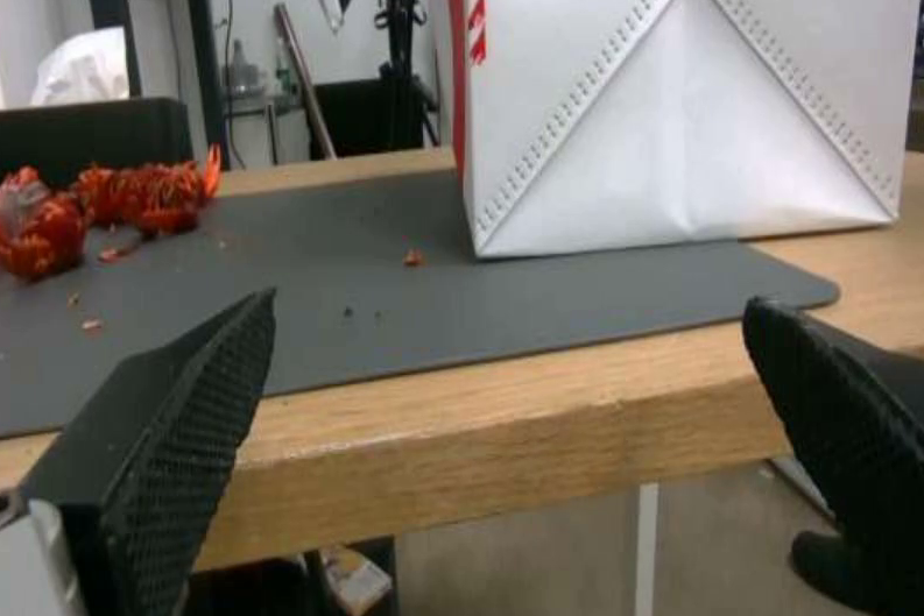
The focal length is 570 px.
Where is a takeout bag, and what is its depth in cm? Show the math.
Pixel: (679, 36)
Endpoints: (463, 60), (912, 60)
Size in pixels = 912 - 463 = 449 px
Actual size ~ 19.8 cm
Depth = focal length * actual size / size in pixels = 570 * 19.8 / 449 = 25.1 cm
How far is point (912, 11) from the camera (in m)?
0.242
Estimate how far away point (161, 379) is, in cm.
8.8
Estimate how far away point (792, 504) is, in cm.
147.1
